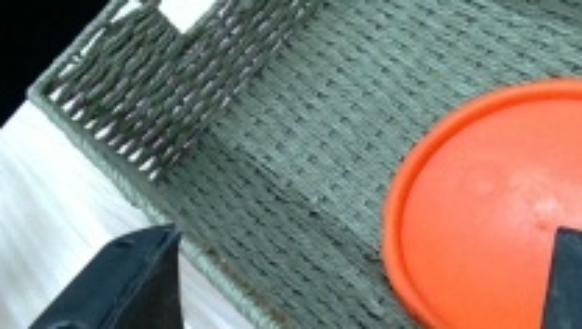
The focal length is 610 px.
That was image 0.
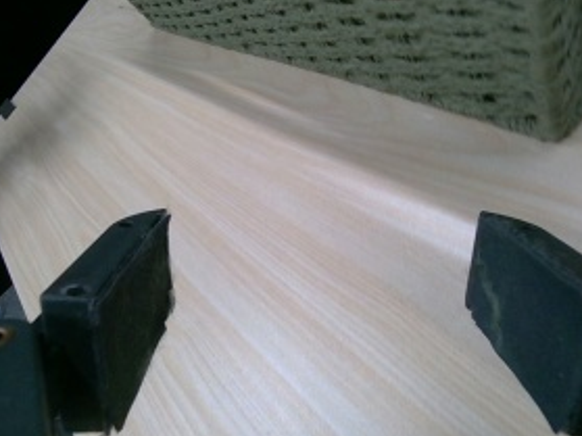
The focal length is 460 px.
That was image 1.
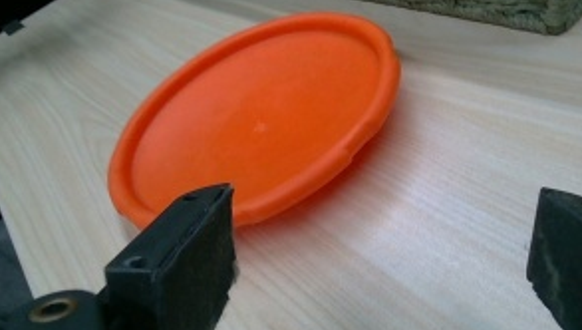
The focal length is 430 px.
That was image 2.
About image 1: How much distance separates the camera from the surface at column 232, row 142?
28.3 cm

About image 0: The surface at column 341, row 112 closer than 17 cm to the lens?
Nope

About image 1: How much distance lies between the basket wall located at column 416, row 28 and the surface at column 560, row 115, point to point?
6.0 cm

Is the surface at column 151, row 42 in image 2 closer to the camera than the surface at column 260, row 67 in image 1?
Nope

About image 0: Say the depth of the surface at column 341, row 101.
38.8 cm

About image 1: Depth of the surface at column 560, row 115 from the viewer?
16.2 cm

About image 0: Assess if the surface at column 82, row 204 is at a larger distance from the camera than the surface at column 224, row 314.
Yep

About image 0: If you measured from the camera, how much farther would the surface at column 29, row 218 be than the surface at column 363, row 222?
15.4 cm

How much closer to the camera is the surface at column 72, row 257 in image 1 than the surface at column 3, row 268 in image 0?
14.4 cm

